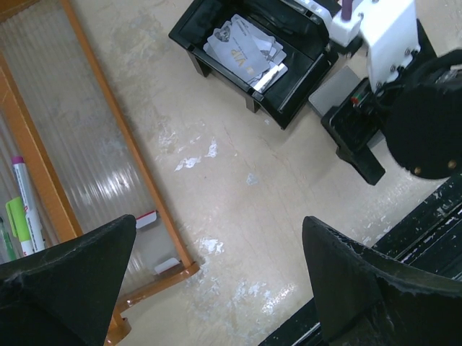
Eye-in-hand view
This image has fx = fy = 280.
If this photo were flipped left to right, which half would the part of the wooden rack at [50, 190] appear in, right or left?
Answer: right
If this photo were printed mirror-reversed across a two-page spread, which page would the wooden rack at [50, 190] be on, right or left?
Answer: right
